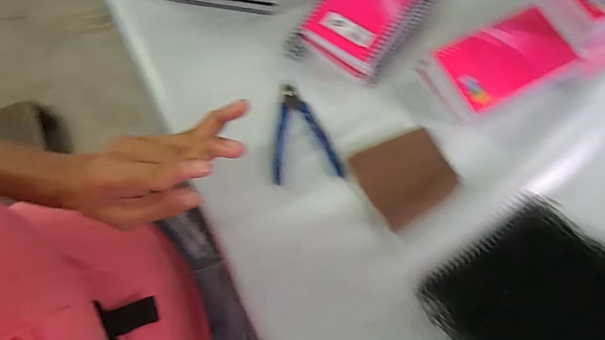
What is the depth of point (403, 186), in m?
0.385
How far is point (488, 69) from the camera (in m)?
0.382
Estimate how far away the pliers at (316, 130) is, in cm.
40.8
